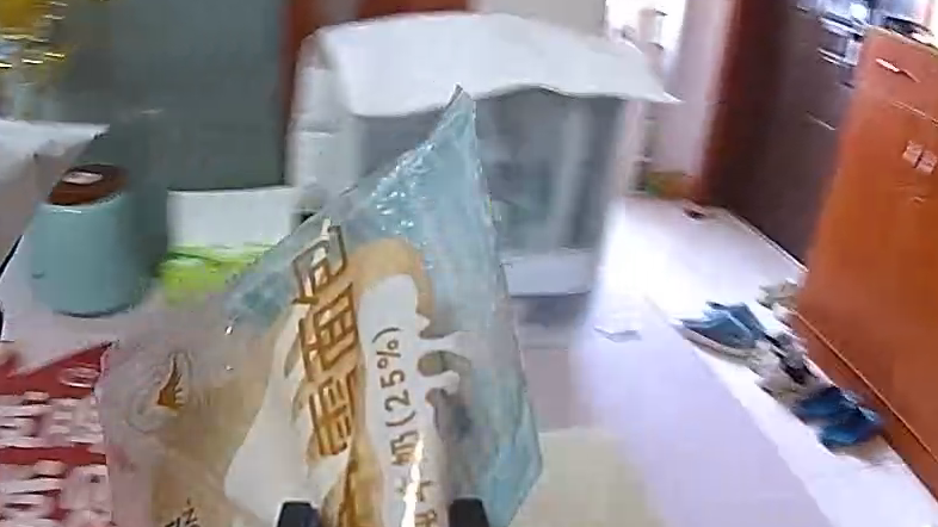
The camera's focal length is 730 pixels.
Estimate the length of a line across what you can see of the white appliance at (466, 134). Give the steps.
Physical size ≈ 31.6 cm
Endpoints: (299, 63), (614, 197)
Apparent size = sqrt((614 - 299)^2 + (197 - 63)^2) = 342 px
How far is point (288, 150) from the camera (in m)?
0.78
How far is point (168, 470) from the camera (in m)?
0.15
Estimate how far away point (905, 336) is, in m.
1.62
